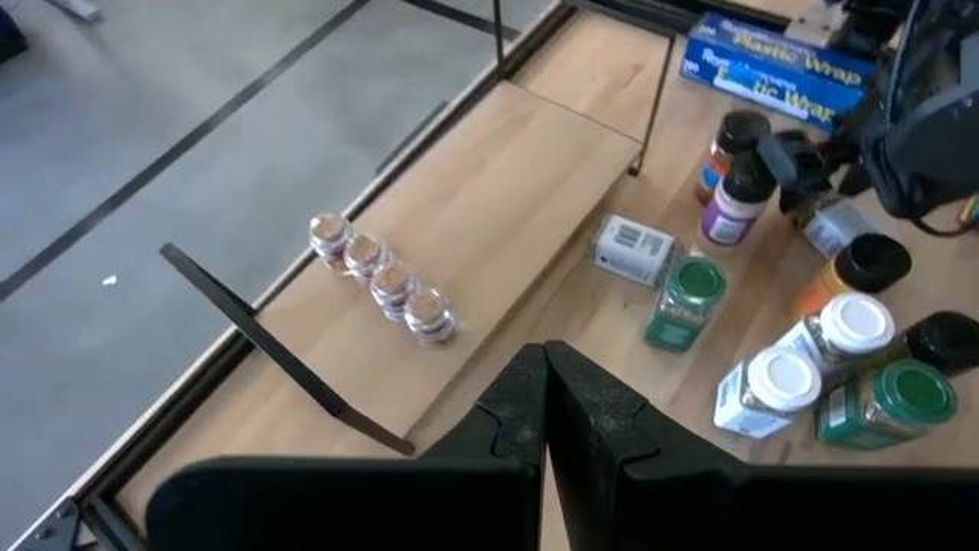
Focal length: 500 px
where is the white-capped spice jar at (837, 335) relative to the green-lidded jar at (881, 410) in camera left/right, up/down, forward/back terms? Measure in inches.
0.7 inches left, 2.0 inches up, 0.8 inches forward.
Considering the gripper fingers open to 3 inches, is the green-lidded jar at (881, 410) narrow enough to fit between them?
Yes.
